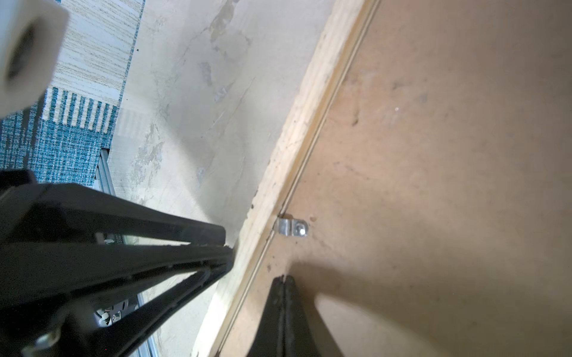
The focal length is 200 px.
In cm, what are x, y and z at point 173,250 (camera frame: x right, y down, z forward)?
(-5.1, 3.3, 9.4)

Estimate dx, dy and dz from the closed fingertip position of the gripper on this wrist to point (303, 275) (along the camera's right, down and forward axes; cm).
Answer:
(1.2, -0.3, 0.9)

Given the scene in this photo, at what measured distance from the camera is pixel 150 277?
0.086 meters

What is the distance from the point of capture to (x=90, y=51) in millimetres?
418

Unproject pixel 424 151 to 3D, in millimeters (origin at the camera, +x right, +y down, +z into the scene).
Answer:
(50, -8, 70)

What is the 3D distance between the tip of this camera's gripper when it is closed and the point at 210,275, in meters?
0.042

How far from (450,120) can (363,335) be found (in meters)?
0.085

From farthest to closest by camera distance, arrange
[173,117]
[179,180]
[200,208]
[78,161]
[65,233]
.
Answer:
1. [78,161]
2. [173,117]
3. [179,180]
4. [200,208]
5. [65,233]

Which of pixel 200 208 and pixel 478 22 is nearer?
pixel 478 22

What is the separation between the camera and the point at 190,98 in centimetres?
21.4

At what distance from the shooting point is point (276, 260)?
11.3 centimetres

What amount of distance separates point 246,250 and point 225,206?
48 mm

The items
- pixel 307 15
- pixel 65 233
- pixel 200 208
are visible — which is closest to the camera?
pixel 65 233

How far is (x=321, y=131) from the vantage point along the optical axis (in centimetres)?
9.9

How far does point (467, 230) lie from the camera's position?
6.3 cm

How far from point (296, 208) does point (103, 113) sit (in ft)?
1.934

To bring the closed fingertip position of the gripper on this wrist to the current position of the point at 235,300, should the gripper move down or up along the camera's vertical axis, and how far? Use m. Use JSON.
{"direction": "down", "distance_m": 0.023}

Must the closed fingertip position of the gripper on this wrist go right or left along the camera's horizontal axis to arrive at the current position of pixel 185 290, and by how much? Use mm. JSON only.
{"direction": "left", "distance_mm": 50}

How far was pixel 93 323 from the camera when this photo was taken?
8.3 centimetres

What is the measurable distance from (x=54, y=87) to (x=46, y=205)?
1.725ft

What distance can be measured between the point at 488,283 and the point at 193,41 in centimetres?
28.7

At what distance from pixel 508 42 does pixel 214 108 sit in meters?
0.179

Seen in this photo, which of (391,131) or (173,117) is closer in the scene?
(391,131)

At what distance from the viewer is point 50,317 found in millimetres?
63

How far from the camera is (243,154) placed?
0.490ft

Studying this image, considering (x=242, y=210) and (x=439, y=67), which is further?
(x=242, y=210)

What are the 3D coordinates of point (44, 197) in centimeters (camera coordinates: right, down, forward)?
(-9.9, 0.8, 8.3)
